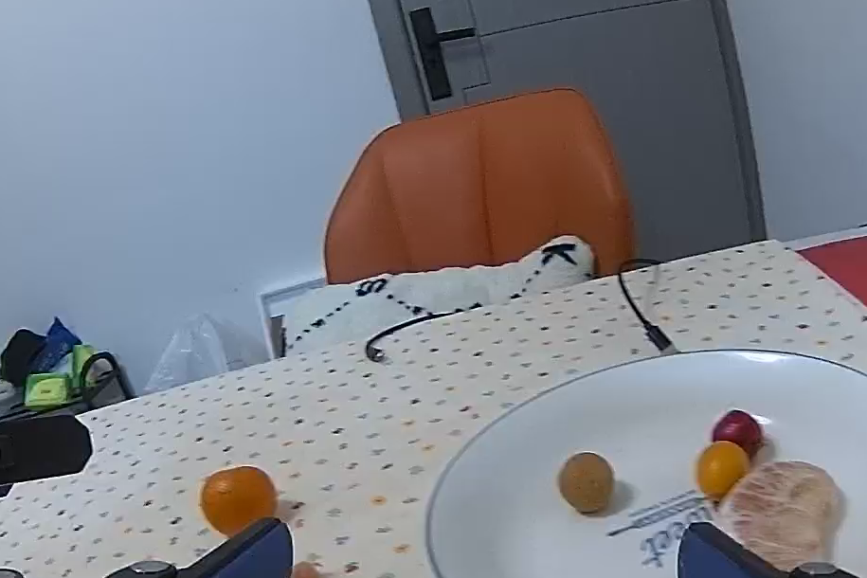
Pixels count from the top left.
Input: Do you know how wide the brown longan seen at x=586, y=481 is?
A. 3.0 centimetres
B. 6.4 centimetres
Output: A
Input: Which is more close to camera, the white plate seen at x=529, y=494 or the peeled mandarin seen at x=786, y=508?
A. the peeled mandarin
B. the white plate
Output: A
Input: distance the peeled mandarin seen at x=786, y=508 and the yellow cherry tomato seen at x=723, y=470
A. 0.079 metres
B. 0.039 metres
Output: B
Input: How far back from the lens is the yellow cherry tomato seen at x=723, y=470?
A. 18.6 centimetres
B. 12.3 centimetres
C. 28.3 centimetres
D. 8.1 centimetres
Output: C
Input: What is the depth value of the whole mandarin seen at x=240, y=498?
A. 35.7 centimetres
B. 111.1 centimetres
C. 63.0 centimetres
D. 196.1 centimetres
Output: A
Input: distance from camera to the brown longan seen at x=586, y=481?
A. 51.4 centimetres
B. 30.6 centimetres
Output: B
